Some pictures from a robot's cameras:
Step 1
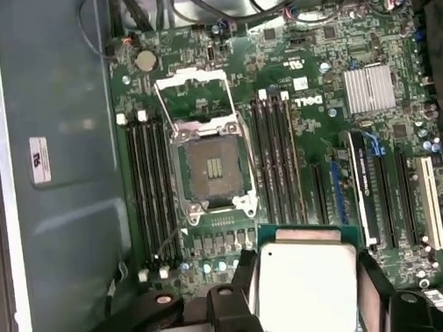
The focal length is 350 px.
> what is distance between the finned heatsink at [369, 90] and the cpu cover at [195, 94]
About 16.8 cm.
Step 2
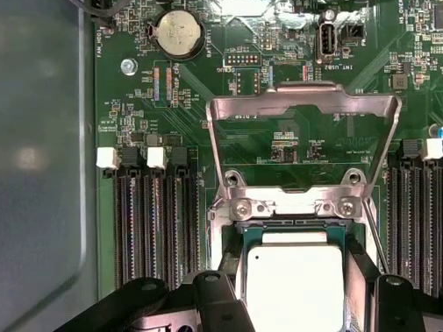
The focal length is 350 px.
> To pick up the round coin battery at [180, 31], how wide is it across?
About 2.3 cm.
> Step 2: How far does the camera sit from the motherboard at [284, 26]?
About 15.9 cm.
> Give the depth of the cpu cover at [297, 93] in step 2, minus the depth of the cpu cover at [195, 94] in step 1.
-23.1 cm.
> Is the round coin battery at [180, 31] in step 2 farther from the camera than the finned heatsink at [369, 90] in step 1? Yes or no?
No.
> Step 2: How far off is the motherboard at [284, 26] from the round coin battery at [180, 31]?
About 4.7 cm.
